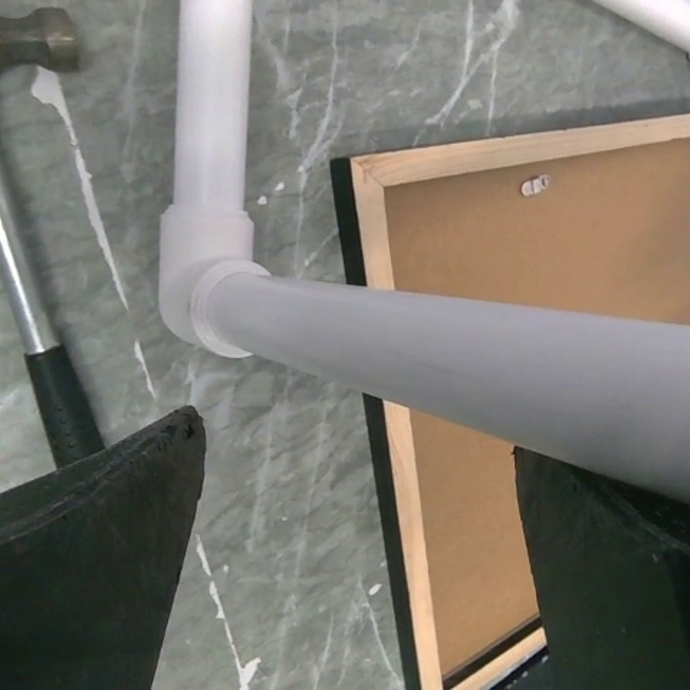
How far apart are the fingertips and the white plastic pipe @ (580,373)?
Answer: Around 6.2 centimeters.
